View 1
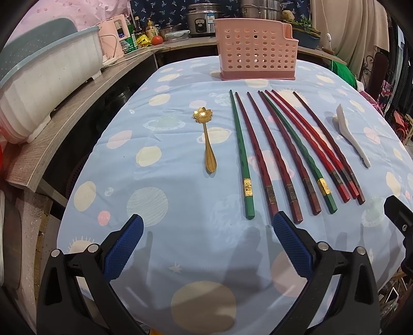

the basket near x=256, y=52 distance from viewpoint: 25.2 cm
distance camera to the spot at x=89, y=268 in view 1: 4.6 cm
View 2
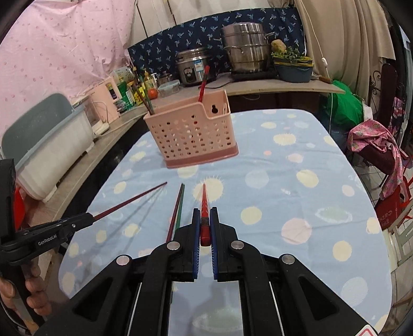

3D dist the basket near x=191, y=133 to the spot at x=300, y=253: 30.3 cm
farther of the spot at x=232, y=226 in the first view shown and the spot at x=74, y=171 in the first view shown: the spot at x=74, y=171 in the first view shown
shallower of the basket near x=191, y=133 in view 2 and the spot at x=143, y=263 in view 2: the spot at x=143, y=263 in view 2
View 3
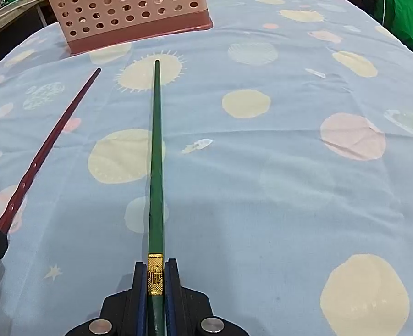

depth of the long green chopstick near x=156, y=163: 16.6 cm
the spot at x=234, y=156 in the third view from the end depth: 17.8 cm
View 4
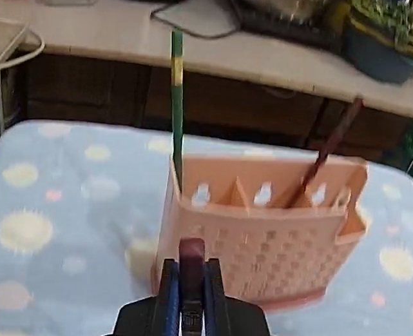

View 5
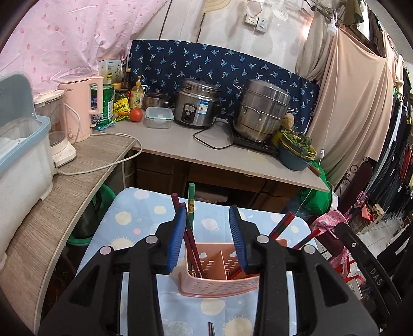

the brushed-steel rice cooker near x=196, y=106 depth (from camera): 79.5 cm
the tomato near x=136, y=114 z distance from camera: 76.0 cm
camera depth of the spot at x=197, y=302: 23.7 cm
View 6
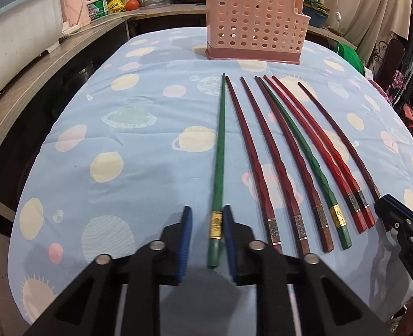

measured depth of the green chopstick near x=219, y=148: 16.2 cm
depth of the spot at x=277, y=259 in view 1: 10.5 cm
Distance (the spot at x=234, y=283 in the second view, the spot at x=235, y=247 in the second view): 15.7 cm
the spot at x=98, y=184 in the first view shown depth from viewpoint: 17.7 cm
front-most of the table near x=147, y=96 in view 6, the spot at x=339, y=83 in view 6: the table near x=147, y=96 in view 6
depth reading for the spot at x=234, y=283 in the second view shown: 17.6 cm
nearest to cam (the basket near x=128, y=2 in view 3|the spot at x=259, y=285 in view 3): the spot at x=259, y=285 in view 3
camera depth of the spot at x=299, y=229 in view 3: 13.2 cm
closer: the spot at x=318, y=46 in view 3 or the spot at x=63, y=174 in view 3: the spot at x=63, y=174 in view 3
